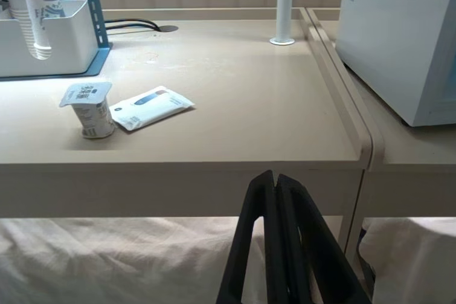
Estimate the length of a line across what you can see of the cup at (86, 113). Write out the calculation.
Real size ≈ 7.7 cm
Opposite edges: (84, 82), (89, 138)
Size in the image = √((89 - 84)² + (138 - 82)²) = 56 px
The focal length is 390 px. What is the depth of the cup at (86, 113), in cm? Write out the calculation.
Distance = focal length · real size / size in the image = 390 · 7.7 / 56 = 53.6 cm
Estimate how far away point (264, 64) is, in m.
0.78
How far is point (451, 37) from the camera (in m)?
0.48
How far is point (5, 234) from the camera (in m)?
0.85
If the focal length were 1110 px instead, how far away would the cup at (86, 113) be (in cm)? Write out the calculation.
Distance = focal length · real size / size in the image = 1110 · 7.7 / 56 = 152.6 cm
